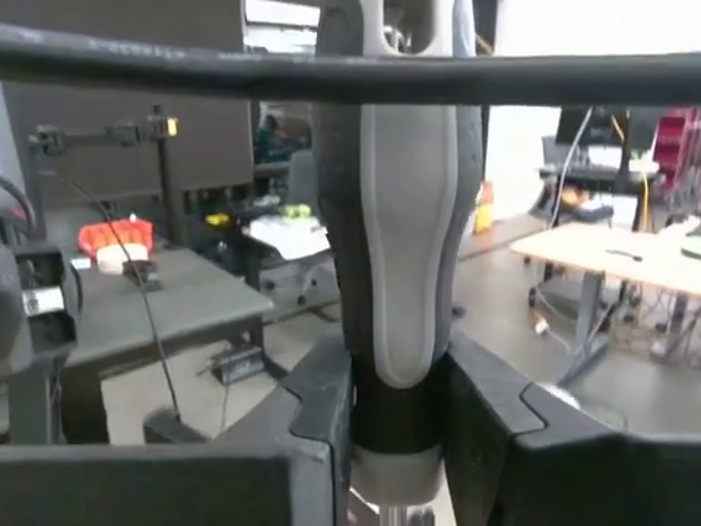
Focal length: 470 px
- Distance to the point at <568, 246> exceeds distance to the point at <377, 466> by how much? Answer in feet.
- Roughly 7.2 feet
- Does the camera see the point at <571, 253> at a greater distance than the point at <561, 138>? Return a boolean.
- False
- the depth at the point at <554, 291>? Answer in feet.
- Roughly 11.3 feet
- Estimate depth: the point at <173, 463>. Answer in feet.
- Roughly 0.1 feet
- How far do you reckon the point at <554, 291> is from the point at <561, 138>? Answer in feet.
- Roughly 3.5 feet
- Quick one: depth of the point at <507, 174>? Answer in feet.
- Roughly 14.4 feet
